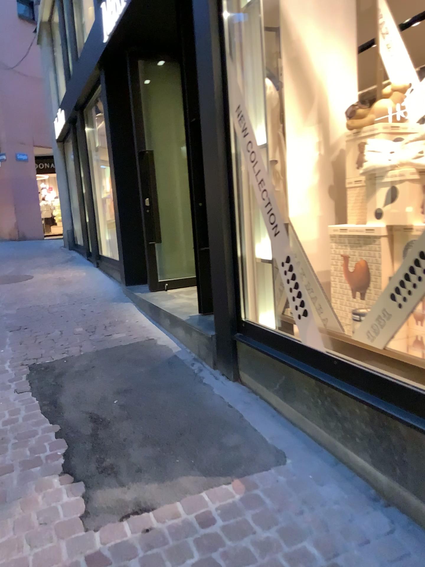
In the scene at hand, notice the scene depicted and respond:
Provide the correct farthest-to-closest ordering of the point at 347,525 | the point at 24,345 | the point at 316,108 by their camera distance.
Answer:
the point at 24,345 > the point at 316,108 > the point at 347,525

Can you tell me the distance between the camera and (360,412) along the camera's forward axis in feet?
6.40

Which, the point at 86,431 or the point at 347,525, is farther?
the point at 86,431

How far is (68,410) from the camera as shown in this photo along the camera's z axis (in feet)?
9.12

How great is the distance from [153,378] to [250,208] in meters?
1.32

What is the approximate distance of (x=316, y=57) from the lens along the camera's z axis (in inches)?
122

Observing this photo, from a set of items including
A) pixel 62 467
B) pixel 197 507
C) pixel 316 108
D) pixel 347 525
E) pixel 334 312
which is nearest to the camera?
pixel 347 525

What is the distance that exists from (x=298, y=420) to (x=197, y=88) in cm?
223

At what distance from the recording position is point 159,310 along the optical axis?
438cm

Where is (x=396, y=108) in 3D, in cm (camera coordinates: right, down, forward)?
(112, -102, 283)

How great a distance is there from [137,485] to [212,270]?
1436 mm

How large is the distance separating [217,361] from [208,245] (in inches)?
31.0

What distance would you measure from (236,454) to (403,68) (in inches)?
96.4

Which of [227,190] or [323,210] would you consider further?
[323,210]

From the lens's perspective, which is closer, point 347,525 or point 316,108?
point 347,525

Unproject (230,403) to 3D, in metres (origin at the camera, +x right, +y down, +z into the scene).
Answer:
(0.11, 0.74, 2.75)

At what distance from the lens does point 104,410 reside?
2.75 m

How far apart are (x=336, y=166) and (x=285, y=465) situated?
197cm

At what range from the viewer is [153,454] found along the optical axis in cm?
226

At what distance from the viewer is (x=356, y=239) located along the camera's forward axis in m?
2.84

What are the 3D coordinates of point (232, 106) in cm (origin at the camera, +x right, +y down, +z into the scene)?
(12, -101, 276)

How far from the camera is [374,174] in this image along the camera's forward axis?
263 centimetres

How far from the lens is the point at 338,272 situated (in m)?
3.02
